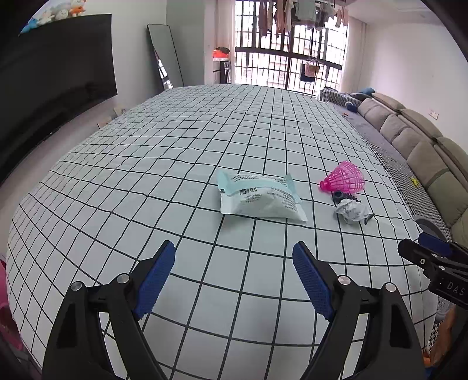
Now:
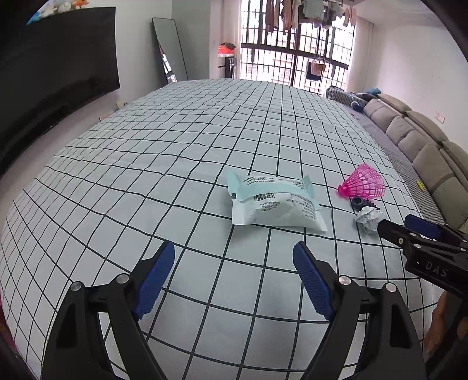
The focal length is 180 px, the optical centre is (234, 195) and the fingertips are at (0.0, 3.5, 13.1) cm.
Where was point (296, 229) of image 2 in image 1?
[278, 220]
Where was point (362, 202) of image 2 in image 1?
[342, 195]
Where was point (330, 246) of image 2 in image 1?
[311, 235]
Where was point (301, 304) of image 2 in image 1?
[282, 283]
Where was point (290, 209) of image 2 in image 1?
[271, 201]
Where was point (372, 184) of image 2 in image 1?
[352, 179]
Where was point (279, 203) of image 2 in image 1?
[261, 196]
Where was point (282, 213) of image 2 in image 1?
[264, 205]
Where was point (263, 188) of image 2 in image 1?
[248, 184]
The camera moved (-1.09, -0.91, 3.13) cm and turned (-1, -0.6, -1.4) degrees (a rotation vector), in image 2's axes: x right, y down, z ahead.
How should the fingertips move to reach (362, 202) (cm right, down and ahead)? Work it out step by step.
Same point in image 1: (342, 195)
Lens distortion: too large to triangulate
Depth by eye ≈ 20.2 cm
Right of the camera ≈ 17.7 cm
Down from the camera ≈ 0.9 cm
From the fingertips = (right, down, depth) - fingertips = (17.7, 0.9, 20.2) - (0.0, 3.5, 13.1) = (17.7, -2.6, 7.1) cm
Between the fingers? no
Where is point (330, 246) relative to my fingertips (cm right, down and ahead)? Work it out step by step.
Same point in image 1: (311, 235)
Lens distortion: too large to triangulate
Depth by eye ≈ 17.0 cm
Right of the camera ≈ 10.5 cm
Down from the camera ≈ 5.5 cm
From the fingertips = (right, down, depth) - fingertips = (10.5, 5.5, 17.0) - (0.0, 3.5, 13.1) = (10.5, 2.0, 3.9) cm
Between the fingers? no
